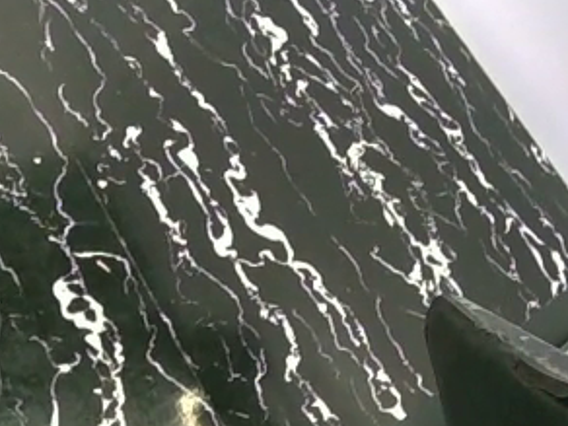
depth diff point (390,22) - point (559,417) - 29 in
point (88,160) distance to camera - 21 in
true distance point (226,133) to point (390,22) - 11 in
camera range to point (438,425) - 24 in
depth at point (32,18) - 23 in
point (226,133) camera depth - 25 in
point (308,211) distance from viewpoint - 25 in
